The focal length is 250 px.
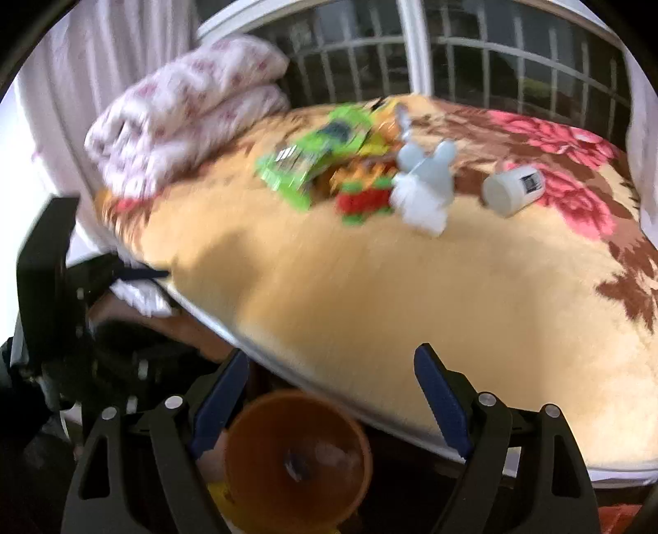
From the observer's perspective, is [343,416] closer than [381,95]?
Yes

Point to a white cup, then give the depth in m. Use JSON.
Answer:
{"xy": [514, 189], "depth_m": 0.206}

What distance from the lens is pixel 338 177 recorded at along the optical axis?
0.238 m

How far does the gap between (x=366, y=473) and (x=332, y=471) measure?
0.741ft

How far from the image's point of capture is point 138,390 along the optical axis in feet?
0.374

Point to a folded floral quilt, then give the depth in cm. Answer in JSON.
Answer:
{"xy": [181, 111], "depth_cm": 39.8}

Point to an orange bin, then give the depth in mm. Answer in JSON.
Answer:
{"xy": [300, 456], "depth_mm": 471}

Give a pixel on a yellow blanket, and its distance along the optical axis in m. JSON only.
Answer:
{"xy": [411, 296], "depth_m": 0.164}

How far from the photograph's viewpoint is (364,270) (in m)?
0.184

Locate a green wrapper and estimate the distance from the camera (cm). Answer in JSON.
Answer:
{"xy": [317, 158], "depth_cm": 22.0}

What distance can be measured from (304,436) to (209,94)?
33.39 inches

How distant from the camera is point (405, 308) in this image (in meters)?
0.160

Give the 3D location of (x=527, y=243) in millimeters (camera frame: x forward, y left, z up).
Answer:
(191, -192, 41)

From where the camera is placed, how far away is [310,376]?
0.563 ft

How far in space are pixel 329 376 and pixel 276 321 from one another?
5.7 centimetres

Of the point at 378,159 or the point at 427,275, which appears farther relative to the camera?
the point at 378,159

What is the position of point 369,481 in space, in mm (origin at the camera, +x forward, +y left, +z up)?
(267, -52, -268)

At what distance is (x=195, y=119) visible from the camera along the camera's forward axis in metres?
0.461

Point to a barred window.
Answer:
(473, 58)

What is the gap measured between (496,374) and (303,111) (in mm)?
773

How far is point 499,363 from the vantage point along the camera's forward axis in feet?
0.404

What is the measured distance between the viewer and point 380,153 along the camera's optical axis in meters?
0.224

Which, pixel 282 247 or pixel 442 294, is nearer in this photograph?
pixel 442 294
